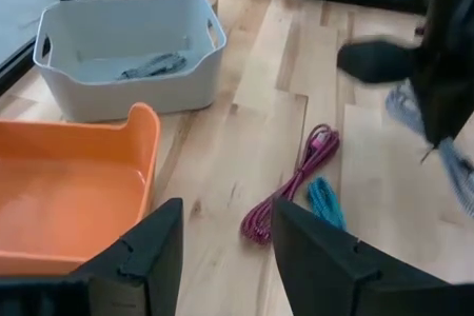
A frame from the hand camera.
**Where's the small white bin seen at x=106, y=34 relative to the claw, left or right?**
left

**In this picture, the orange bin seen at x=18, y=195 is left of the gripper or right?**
left

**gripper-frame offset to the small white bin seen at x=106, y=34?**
left 0.129 m, up 0.048 m, forward 0.368 m

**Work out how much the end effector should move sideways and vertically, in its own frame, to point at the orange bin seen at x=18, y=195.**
left 0.178 m, down 0.091 m

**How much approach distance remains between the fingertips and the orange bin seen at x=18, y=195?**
roughly 0.186 m

